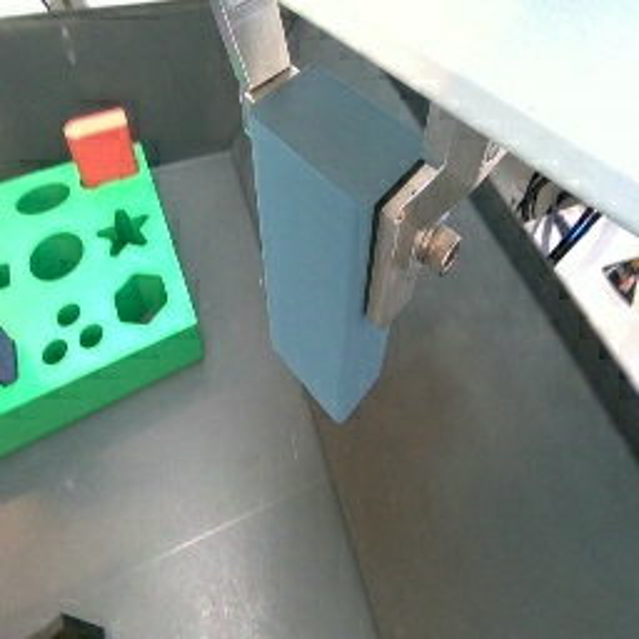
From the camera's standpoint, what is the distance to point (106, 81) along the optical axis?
0.48 meters

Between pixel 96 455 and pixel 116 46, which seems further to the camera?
pixel 116 46

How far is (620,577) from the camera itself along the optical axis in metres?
0.23

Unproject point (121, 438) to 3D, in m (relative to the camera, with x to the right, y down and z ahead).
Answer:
(-0.185, 0.086, 0.375)

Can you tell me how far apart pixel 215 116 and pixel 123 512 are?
397 mm

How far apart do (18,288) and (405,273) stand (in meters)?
0.41

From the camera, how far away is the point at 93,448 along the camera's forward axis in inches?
14.52

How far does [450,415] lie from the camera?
30.3 cm

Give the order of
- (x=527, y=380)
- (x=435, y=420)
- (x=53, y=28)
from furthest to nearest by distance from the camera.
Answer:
(x=53, y=28)
(x=435, y=420)
(x=527, y=380)

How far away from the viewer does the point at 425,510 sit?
1.000ft

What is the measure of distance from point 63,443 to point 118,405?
5.3 cm

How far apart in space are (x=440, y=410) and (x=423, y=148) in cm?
22.7

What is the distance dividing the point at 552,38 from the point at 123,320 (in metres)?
0.42

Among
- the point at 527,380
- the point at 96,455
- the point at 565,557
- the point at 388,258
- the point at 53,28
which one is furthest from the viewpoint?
the point at 53,28

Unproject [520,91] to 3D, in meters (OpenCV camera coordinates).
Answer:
(0.035, -0.029, 0.064)

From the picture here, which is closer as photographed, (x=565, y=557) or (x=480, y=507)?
(x=565, y=557)

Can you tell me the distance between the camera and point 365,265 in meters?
0.12

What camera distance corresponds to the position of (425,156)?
108 millimetres

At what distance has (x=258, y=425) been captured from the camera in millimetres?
393

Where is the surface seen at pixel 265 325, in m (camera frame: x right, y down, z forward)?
(-0.053, 0.005, 0.446)

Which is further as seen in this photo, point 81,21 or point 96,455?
point 81,21

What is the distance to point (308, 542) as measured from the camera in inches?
13.70

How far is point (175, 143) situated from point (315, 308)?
473mm
